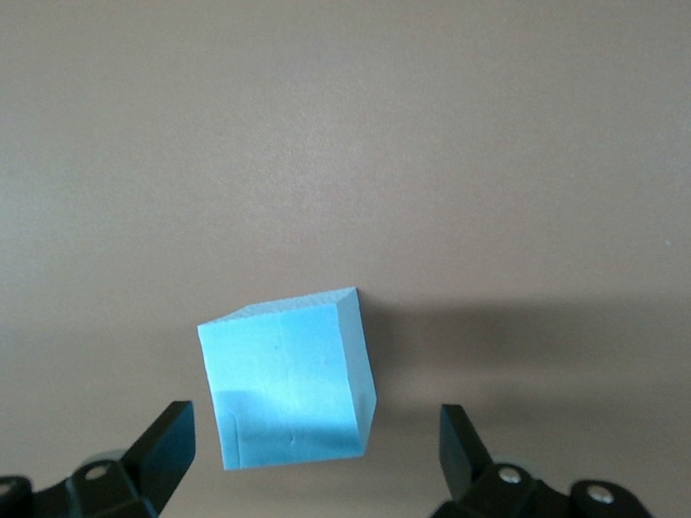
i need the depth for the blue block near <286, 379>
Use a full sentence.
In camera coordinates, the blue block near <286, 379> has a depth of 15.3 centimeters.
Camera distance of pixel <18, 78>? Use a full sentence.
The scene depth at pixel <18, 78> is 24.1 centimeters.
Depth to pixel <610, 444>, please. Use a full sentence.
Relative to the camera, pixel <610, 444> sits at a depth of 20.3 centimeters.
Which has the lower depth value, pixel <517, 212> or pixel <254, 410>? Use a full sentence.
Pixel <517, 212> and pixel <254, 410> differ in depth, and the closer of them is pixel <254, 410>.
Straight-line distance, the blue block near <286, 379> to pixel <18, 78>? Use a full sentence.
distance from the blue block near <286, 379> to pixel <18, 78> is roughly 24.3 centimeters
